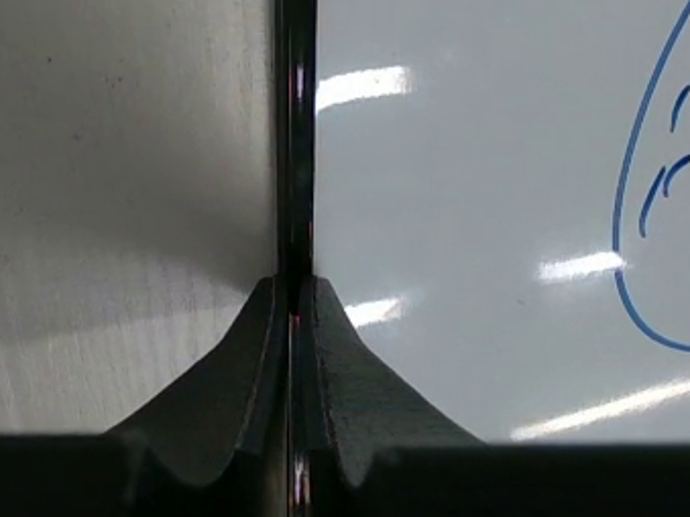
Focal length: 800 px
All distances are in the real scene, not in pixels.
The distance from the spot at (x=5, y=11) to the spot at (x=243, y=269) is 6.3cm.
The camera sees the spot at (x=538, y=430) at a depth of 21.8cm.
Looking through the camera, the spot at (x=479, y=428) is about 20.7cm away.
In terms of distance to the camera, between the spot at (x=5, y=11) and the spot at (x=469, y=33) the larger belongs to the spot at (x=469, y=33).
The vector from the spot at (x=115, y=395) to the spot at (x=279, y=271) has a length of 4.2cm.
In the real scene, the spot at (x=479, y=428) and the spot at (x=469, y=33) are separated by 10.9cm, point to point.
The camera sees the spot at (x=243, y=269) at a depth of 15.3cm.
